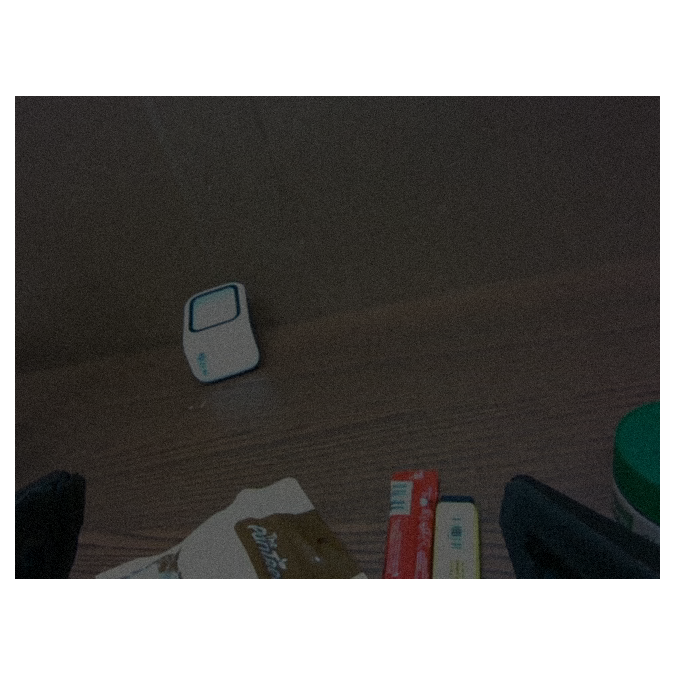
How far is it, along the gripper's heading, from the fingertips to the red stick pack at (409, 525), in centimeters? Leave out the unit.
13.1

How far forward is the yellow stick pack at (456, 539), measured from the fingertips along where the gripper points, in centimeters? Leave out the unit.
11.1

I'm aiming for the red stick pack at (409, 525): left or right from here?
right

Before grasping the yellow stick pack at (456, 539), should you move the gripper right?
yes

